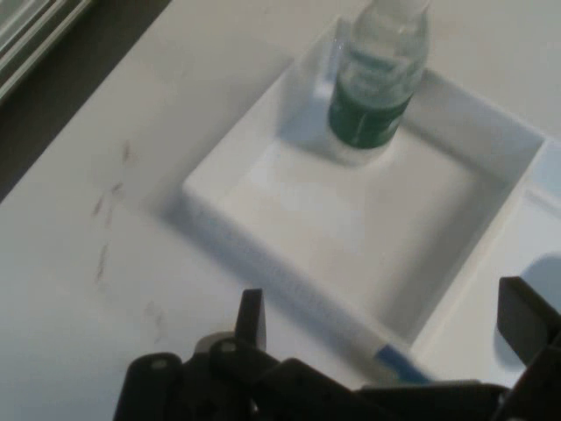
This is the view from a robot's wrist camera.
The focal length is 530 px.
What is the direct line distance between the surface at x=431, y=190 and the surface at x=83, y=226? 307 mm
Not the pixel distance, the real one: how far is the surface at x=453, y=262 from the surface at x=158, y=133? 289 mm
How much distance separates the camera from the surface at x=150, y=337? 424 mm
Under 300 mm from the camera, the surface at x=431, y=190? no
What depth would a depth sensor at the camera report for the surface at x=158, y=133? 497 mm
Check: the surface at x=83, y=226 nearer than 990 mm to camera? yes
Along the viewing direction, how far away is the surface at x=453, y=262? 451 mm
